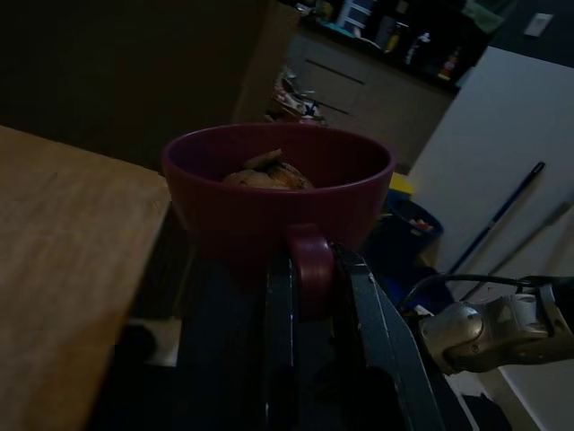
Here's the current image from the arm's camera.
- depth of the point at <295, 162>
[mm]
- 204 millimeters, roughly.
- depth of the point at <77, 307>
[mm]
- 190 millimeters, roughly.
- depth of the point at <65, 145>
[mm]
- 310 millimeters, roughly.
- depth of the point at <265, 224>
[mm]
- 111 millimeters, roughly.
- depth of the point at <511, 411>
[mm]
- 1110 millimeters, roughly.
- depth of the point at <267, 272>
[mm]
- 89 millimeters, roughly.
